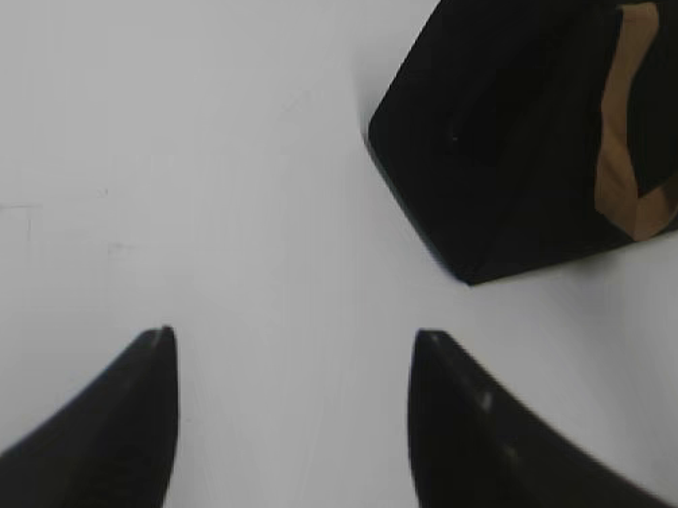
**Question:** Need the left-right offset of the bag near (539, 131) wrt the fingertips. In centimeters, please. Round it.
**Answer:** right 13

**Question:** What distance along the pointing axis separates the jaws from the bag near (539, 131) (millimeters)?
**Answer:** 250

